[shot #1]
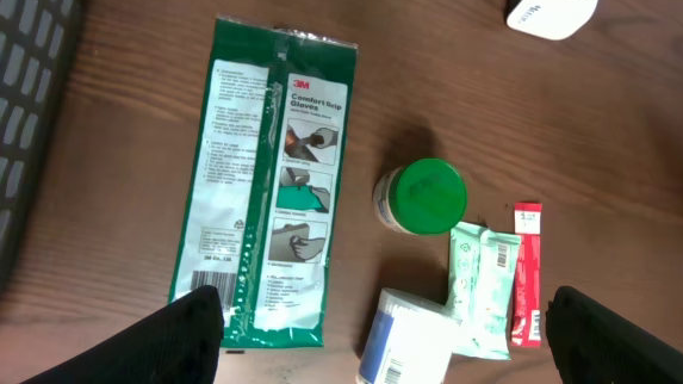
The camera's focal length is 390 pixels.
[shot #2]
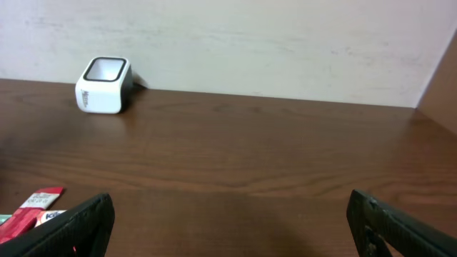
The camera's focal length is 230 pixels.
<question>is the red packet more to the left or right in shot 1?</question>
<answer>right</answer>
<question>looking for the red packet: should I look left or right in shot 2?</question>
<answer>left</answer>
